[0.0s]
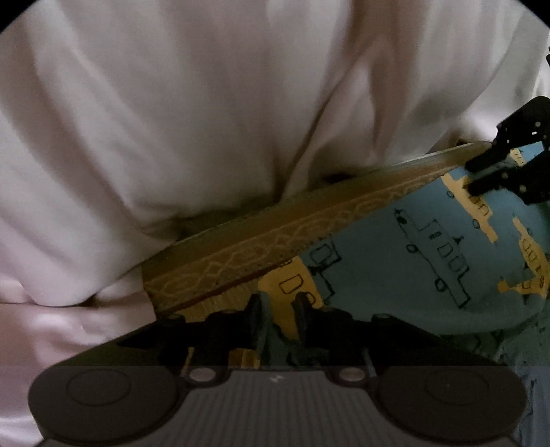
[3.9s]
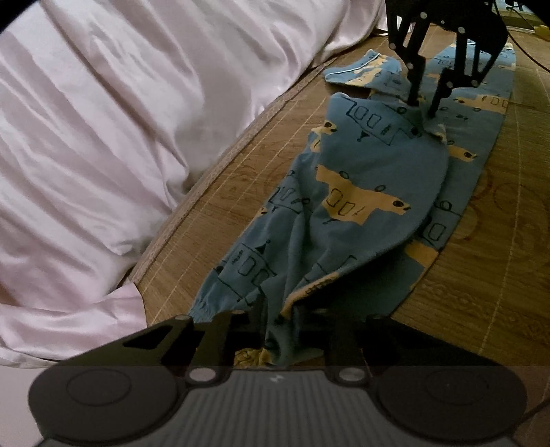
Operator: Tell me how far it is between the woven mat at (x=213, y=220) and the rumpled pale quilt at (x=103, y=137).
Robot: about 22.7 centimetres
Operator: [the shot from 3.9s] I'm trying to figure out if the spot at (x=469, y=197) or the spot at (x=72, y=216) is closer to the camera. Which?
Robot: the spot at (x=469, y=197)
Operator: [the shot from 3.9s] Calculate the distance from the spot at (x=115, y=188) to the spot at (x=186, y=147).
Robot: about 13.0 centimetres
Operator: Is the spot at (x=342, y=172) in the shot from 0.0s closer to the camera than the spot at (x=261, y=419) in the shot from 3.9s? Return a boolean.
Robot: false
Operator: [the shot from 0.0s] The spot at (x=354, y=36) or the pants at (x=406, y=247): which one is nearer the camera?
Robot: the spot at (x=354, y=36)
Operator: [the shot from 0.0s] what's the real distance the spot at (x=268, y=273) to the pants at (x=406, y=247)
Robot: about 10.9 centimetres
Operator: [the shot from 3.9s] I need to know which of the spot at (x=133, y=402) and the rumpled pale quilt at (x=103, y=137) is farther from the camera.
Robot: the rumpled pale quilt at (x=103, y=137)
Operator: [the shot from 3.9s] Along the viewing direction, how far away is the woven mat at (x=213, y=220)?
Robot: about 32.7 centimetres
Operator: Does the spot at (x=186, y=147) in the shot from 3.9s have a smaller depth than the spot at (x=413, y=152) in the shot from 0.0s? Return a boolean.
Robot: false
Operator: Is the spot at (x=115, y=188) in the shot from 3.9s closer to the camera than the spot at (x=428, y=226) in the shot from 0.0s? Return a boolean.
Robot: false
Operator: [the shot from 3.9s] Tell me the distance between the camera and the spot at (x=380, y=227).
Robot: about 17.9 centimetres
